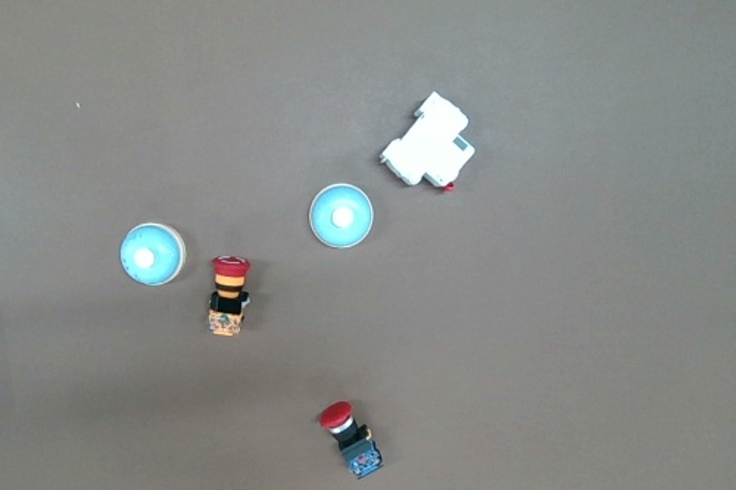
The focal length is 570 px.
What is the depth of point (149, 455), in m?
0.642
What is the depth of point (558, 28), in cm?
53.7
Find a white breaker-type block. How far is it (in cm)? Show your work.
Pixel: (433, 149)
Endpoints: (405, 182), (461, 114)
Size in pixels = sqrt((461 - 405)**2 + (182 - 114)**2) = 88 px
True size ~ 7.9 cm
Depth = focal length * true size / size in pixels = 570 * 7.9 / 88 = 51.2 cm
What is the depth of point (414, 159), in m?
0.535
